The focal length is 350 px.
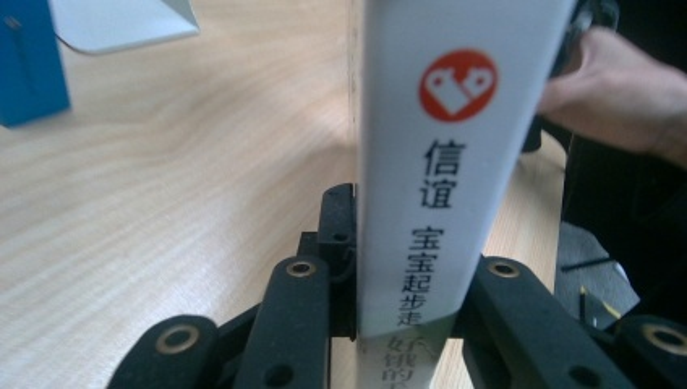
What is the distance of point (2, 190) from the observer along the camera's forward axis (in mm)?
138

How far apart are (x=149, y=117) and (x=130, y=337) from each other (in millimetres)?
118

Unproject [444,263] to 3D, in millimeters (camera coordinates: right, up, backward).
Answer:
(18, -12, -61)

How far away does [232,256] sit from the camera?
160mm

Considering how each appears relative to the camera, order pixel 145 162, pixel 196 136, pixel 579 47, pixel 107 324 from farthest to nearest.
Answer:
pixel 579 47 > pixel 196 136 > pixel 145 162 > pixel 107 324

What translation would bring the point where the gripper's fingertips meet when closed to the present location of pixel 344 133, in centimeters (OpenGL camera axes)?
(-1.0, 5.1, -14.1)

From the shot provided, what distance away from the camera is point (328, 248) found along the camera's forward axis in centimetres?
8.3

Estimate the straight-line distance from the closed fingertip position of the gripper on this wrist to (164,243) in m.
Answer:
0.096

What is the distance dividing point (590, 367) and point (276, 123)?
21.0 centimetres

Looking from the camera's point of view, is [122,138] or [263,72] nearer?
[122,138]

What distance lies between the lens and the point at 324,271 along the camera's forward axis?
0.074 m

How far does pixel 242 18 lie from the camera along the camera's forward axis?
0.298 metres

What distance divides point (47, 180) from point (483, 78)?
0.582 feet

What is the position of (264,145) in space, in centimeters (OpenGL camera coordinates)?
(-4.8, 3.0, -21.4)

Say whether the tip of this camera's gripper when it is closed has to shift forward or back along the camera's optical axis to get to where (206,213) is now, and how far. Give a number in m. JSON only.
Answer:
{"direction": "forward", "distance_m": 0.055}

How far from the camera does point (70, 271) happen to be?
130 mm

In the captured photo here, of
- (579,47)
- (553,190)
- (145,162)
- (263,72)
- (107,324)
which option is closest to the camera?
(107,324)

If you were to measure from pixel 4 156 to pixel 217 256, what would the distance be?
3.83 inches

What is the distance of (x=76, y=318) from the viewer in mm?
122

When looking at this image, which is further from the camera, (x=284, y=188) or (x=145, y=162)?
(x=284, y=188)

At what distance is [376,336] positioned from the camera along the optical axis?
0.075 metres

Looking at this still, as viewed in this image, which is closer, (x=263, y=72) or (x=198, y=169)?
(x=198, y=169)

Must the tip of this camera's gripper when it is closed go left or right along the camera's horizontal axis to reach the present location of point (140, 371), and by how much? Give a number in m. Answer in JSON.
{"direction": "left", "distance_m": 0.039}

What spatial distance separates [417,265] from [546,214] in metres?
0.282

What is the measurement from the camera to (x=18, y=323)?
115mm

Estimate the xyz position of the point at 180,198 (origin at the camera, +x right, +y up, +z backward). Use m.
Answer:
(-0.078, -0.002, -0.168)

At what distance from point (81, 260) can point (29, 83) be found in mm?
82
